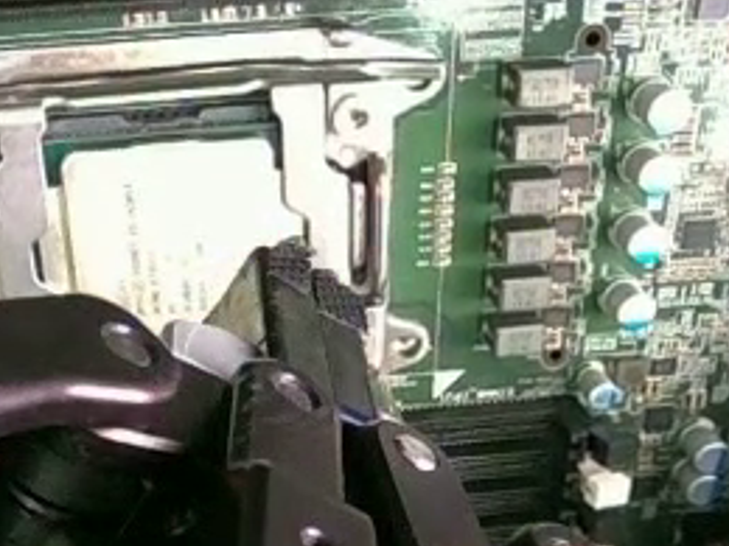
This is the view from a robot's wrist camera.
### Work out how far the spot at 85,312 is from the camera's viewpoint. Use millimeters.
approx. 113 mm

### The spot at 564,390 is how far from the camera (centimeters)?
approx. 24.6 cm

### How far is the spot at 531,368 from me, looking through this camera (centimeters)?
approx. 24.2 cm

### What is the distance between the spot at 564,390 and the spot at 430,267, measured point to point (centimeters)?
approx. 4.5 cm

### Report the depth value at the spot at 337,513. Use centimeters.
approx. 10.1 cm

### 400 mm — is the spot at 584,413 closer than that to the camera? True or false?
true

